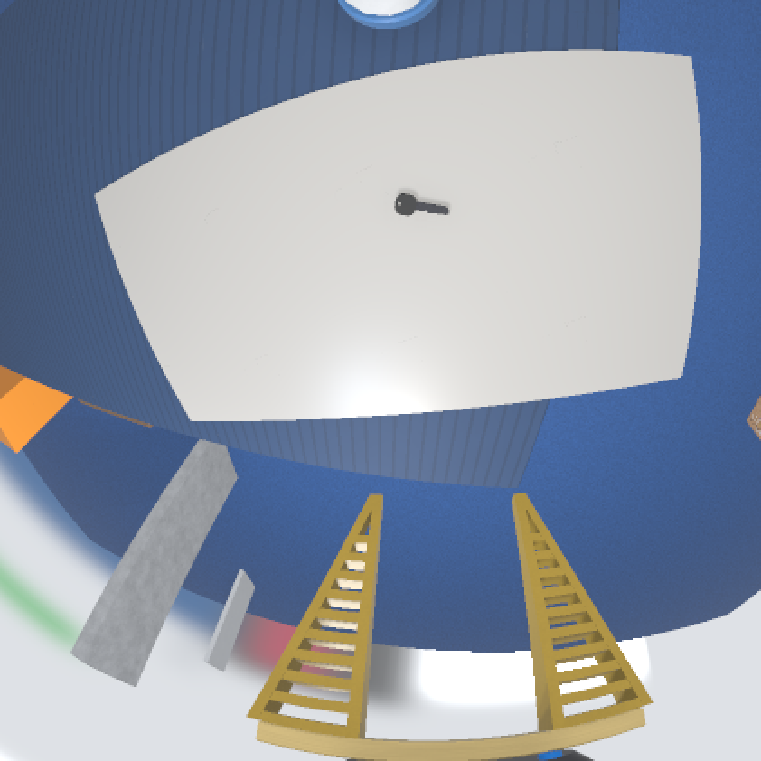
Query: How far should you strafe to line up with the key @ (413,206)?
1) 20 mm to the left
2) 20 mm to the right
Result: 1)
Query: how much sideways and how much vertical for the gripper to target the surface at (568,51)
1) 112 mm to the left; 192 mm down
2) 112 mm to the right; 192 mm down
3) 112 mm to the right; 192 mm up
4) 112 mm to the left; 192 mm up
Result: 3)
Query: What move in the plane perpendicular to the gripper's axis makes the tool tip face the surface at (217,98) head-on?
1) 211 mm to the right; 161 mm down
2) 211 mm to the left; 161 mm down
3) 211 mm to the left; 161 mm up
4) 211 mm to the right; 161 mm up
Result: 3)
